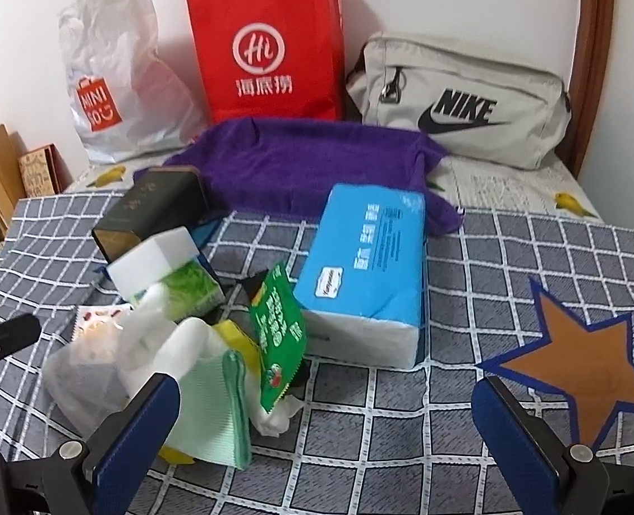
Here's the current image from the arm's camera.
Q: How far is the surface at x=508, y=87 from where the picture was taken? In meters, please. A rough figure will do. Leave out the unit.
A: 0.42
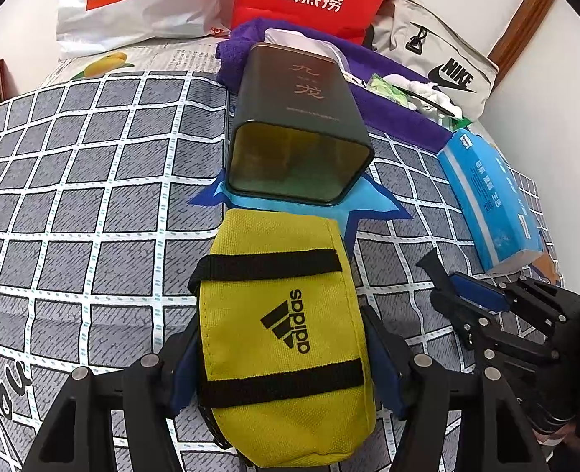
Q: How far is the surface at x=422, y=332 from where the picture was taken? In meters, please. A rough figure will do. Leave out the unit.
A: 0.15
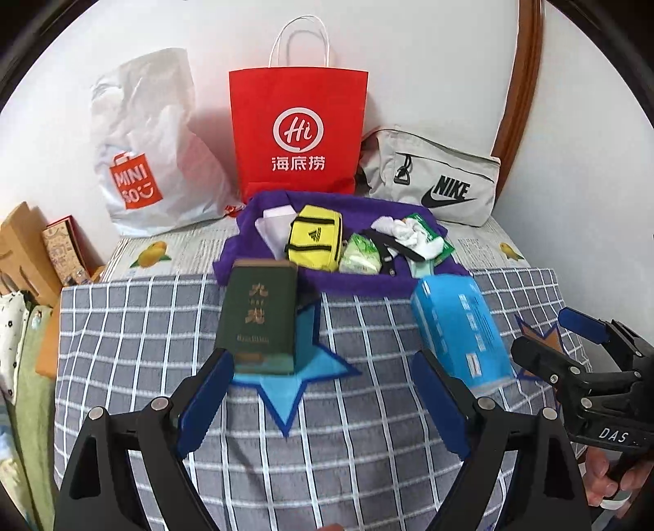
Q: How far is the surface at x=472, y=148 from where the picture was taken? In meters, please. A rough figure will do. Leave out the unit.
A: 0.56
